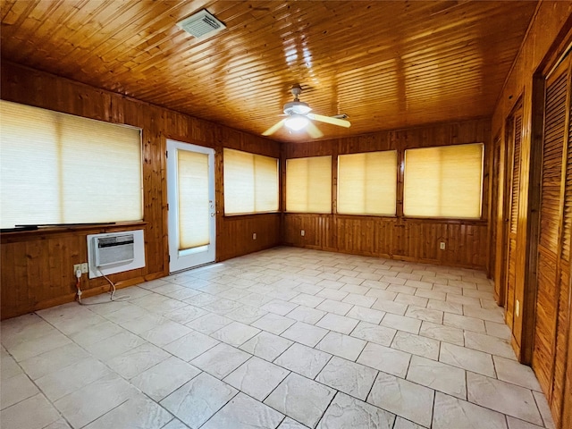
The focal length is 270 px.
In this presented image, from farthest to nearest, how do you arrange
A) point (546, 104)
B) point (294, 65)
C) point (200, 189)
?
point (200, 189) → point (294, 65) → point (546, 104)

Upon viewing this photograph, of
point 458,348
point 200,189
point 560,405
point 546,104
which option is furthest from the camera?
point 200,189

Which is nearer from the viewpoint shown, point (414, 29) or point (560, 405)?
point (560, 405)

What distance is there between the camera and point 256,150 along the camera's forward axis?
610 cm

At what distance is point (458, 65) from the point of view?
2.78 metres

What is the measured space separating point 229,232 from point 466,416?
179 inches

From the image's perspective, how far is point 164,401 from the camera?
5.53ft

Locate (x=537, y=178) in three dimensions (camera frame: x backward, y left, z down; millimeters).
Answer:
(-1955, -1834, -264)

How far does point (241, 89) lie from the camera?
3.47 meters

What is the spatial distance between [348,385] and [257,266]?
322cm

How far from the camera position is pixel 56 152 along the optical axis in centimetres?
311

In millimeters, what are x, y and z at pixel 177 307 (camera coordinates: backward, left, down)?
(-3098, 1254, 1079)

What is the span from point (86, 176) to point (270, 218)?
12.9 feet

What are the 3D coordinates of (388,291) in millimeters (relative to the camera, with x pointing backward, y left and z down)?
(-3625, -1383, 1045)

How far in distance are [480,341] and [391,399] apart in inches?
49.2

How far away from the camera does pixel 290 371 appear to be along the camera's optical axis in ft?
6.49

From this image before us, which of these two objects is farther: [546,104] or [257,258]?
[257,258]

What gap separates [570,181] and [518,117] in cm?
158

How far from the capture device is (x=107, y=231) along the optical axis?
11.8ft

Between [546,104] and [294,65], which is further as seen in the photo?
[294,65]

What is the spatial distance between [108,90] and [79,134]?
71cm

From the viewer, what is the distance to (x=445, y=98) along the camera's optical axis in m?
3.73

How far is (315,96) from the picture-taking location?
12.1 ft
